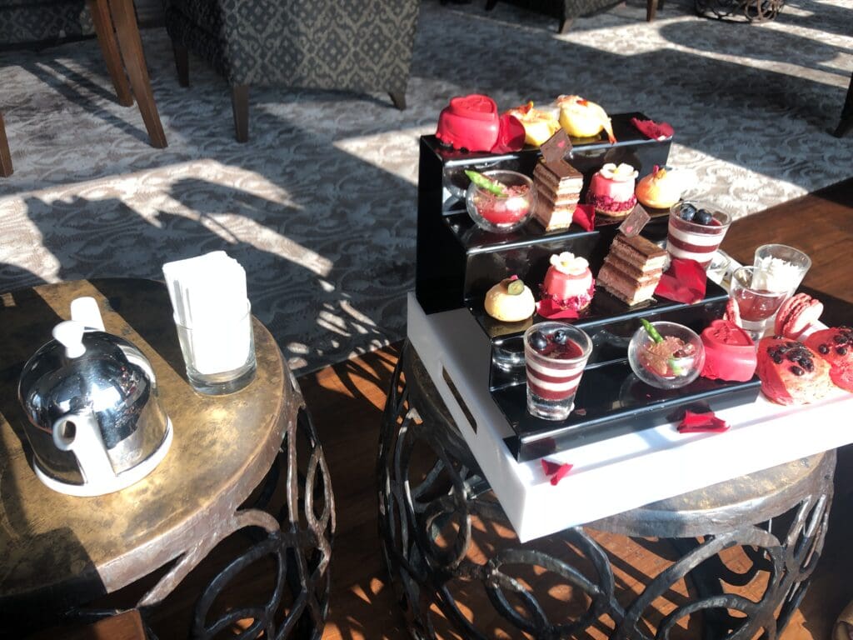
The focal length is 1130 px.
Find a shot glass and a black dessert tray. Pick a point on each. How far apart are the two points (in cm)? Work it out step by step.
Shot glass: pixel (555, 367), depth ~ 81.3 cm
Black dessert tray: pixel (606, 377), depth ~ 89.9 cm
Gap across the image ~ 5.2 cm
Depth gap = 89.9 - 81.3 = 8.6 cm
Total distance = sqrt(gap across the image**2 + depth gap**2) = sqrt(5.2**2 + 8.6**2) = 10.0 cm
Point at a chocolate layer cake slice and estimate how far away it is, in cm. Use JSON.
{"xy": [632, 269], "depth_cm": 89.0}
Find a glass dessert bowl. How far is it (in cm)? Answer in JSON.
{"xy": [666, 355], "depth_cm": 85.9}
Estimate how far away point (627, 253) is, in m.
0.890
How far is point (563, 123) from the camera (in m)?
0.992
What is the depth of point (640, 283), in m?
0.891
